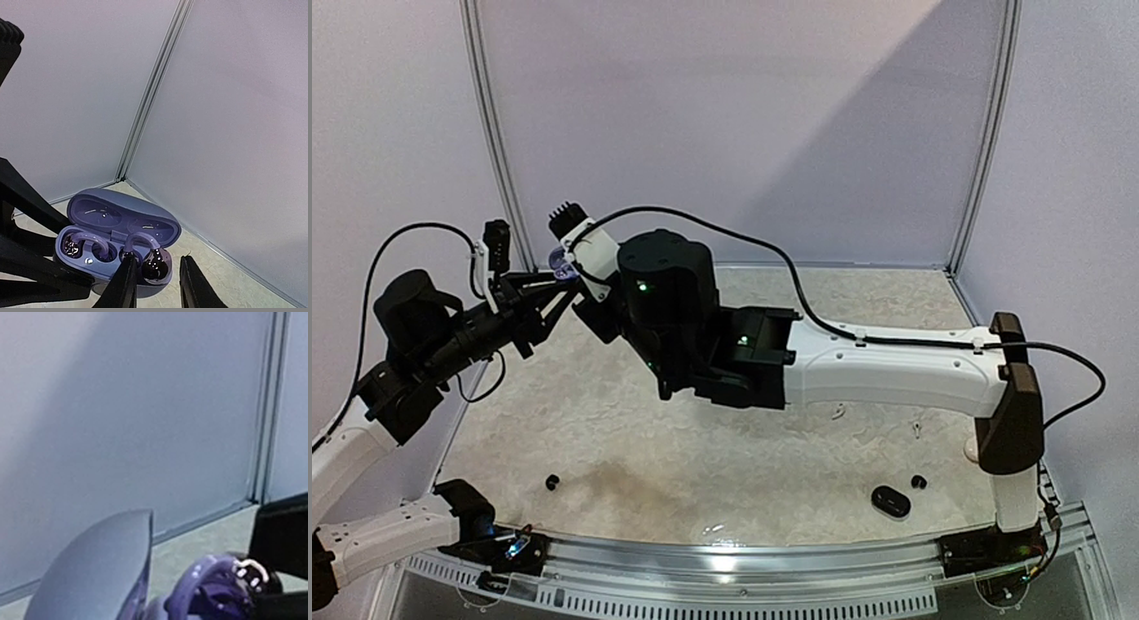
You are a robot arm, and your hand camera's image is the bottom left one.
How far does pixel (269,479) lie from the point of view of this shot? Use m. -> 1.089
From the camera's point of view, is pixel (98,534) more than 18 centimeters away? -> No.
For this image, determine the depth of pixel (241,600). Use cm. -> 10.1
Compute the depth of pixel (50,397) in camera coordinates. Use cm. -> 69.9
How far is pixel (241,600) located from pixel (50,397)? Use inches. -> 24.8
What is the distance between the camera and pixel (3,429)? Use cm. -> 66.2
